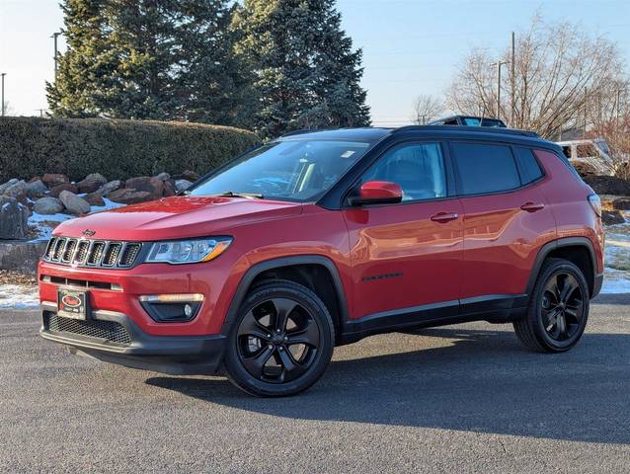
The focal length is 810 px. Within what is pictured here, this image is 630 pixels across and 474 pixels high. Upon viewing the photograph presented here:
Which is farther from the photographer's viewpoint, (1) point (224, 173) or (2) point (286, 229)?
(1) point (224, 173)

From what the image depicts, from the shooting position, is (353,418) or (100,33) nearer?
(353,418)

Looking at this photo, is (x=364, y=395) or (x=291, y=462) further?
(x=364, y=395)

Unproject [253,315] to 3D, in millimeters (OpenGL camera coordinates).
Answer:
(-399, -508, -5258)

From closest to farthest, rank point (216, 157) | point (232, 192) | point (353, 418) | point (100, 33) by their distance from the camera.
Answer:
point (353, 418) → point (232, 192) → point (216, 157) → point (100, 33)

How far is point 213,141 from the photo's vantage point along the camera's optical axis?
18047mm

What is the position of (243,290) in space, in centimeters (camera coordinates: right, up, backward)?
(-45, -34, -511)

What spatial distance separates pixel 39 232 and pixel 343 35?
95.8ft

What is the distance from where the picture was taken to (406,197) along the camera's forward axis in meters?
6.02

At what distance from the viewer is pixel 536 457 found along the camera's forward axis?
14.0 feet

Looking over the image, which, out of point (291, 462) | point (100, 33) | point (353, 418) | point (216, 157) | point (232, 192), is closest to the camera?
point (291, 462)

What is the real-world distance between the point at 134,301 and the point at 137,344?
10.3 inches

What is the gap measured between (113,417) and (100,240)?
110cm

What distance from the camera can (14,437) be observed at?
450 cm

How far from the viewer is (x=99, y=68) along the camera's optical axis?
103 ft

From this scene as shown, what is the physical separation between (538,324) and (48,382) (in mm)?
3914

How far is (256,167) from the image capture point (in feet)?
21.2

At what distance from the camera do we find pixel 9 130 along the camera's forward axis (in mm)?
14711

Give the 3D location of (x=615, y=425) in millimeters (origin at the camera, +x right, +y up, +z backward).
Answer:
(1809, -1132, -4891)

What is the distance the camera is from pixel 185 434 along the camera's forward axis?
4.58 m

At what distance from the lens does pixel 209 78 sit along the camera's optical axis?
107ft

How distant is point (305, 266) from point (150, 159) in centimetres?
1188

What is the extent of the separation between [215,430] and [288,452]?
22.2 inches
